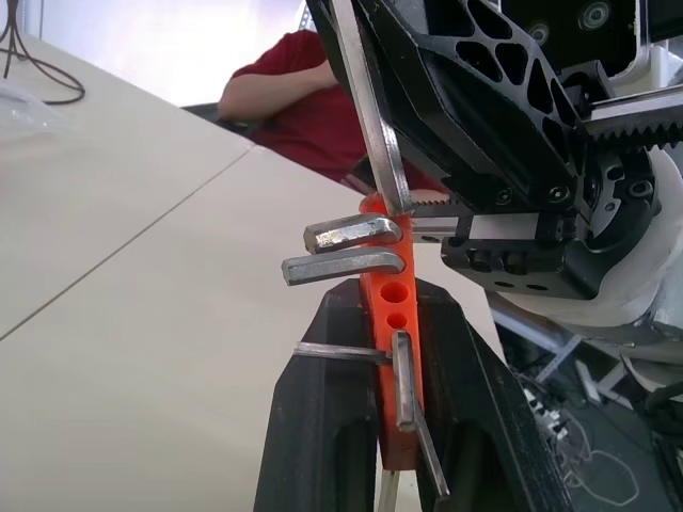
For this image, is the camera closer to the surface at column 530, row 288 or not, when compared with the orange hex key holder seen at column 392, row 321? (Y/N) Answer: N.
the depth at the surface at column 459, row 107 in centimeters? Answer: ~7.3 cm.
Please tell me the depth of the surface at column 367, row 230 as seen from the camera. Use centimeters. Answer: ~7.1 cm.
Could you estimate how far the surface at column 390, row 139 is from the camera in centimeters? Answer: ~6.6 cm.
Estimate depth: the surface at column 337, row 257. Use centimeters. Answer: ~6.9 cm.
